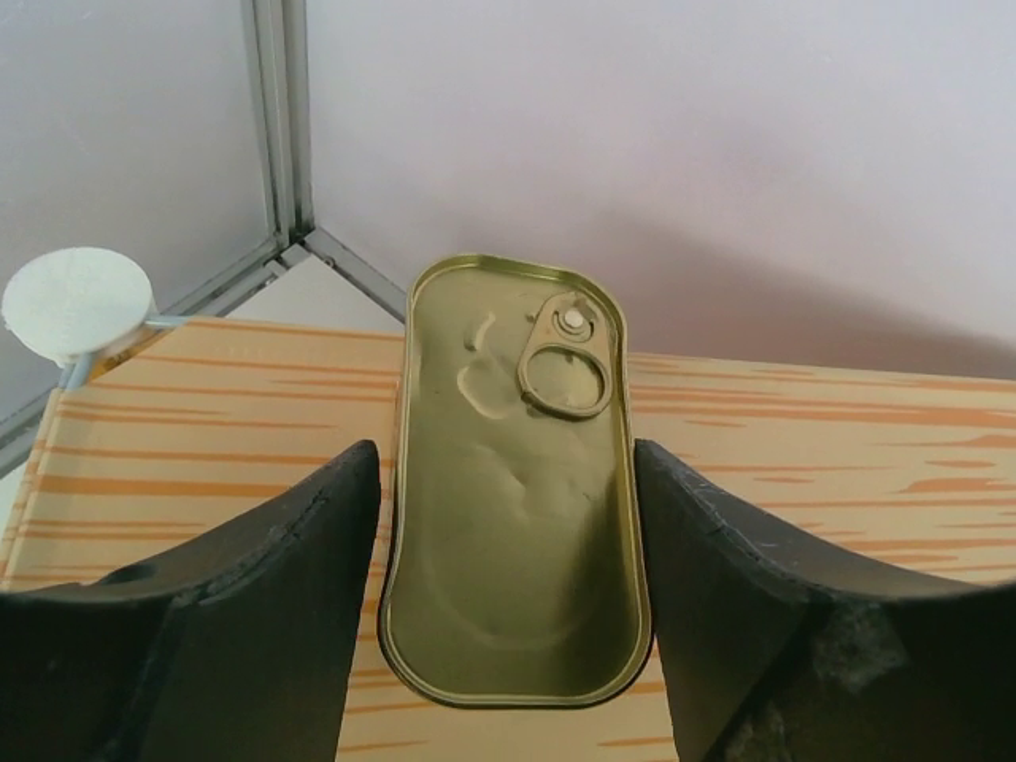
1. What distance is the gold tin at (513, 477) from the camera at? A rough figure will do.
~14 cm
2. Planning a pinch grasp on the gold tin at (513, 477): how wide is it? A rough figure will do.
~5 cm
